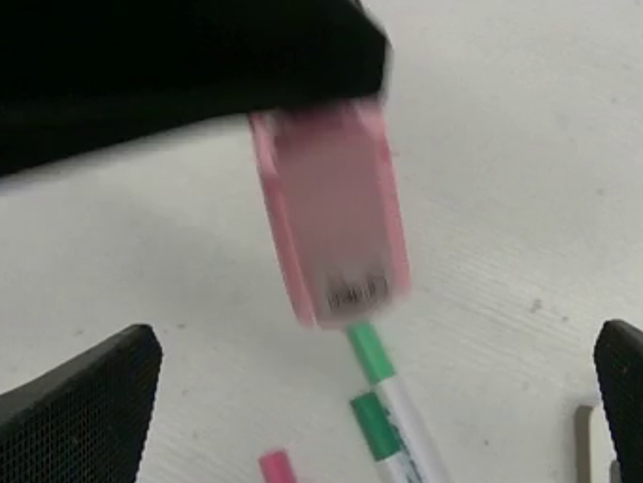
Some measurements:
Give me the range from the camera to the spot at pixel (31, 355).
The spot at pixel (31, 355) lies at roughly 14.7 in from the camera.

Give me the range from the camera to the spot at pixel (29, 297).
The spot at pixel (29, 297) lies at roughly 14.9 in from the camera.

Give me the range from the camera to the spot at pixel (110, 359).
The spot at pixel (110, 359) lies at roughly 5.1 in from the camera.

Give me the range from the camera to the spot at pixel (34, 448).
The spot at pixel (34, 448) lies at roughly 4.0 in from the camera.

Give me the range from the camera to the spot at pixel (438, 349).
The spot at pixel (438, 349) lies at roughly 13.7 in from the camera.

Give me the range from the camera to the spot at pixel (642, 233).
The spot at pixel (642, 233) lies at roughly 13.7 in from the camera.

